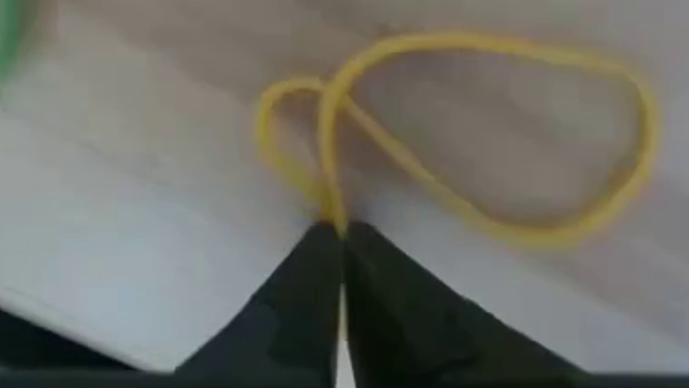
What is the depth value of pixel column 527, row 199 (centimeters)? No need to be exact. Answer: Somewhere near 11 centimeters.
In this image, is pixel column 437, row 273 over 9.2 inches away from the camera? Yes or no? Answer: No.
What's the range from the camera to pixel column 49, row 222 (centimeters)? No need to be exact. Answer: It's about 11 centimeters away.
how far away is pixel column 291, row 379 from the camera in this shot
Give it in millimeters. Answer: 35 millimeters or so.
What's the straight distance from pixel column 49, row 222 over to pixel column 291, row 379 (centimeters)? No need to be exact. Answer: ~9 centimeters
